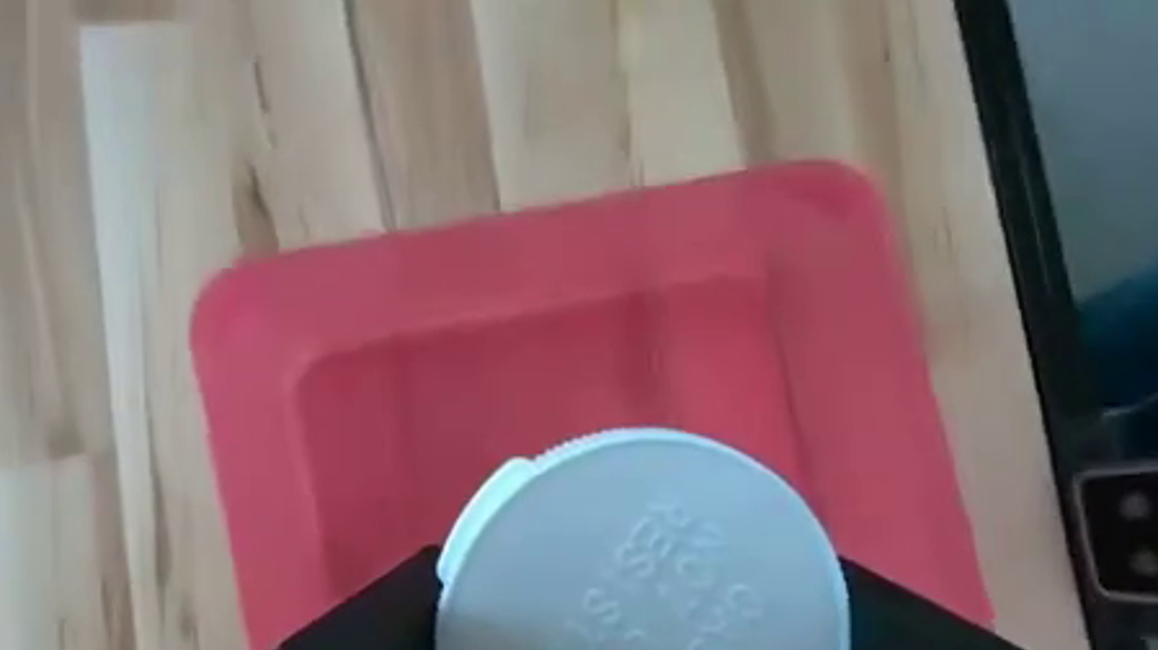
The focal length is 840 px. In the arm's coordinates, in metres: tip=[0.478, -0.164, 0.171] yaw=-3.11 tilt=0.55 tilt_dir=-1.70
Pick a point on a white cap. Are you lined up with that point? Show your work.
White cap: at (646, 615)
Spot straight below the gripper: (645, 596)
Gap right in the image ≈ -0.004 m
Gap up in the image ≈ -0.002 m
Image right, in the arm's axes = (cos(yaw), sin(yaw)) = (cos(-3.11), sin(-3.11)) = (-1.000, -0.032)
Image up, in the arm's axes = (-sin(yaw), cos(yaw)) = (0.032, -1.000)
Move = gap right × image right + gap up × image up = -0.004 × (-1.000, -0.032) + (-0.002) × (0.032, -1.000) = (0.004, 0.002) m
New position = tip + move = (0.478, -0.164) + (0.004, 0.002) = (0.482, -0.162) m
Length of the move = √(0.004² + 0.002²) = 0.004 m
Lined up (within 0.02 m)? 0.004 < 0.02, so yes
